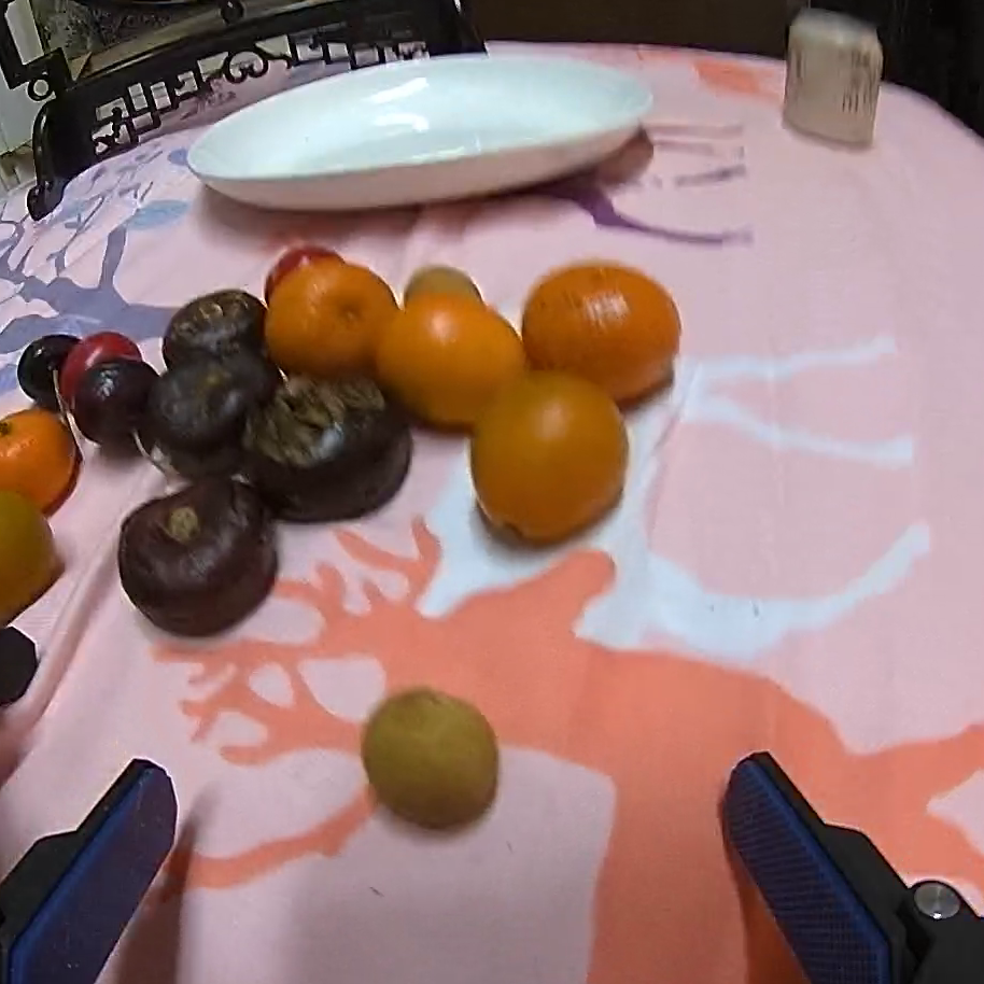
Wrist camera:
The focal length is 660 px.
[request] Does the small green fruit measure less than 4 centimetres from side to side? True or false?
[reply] true
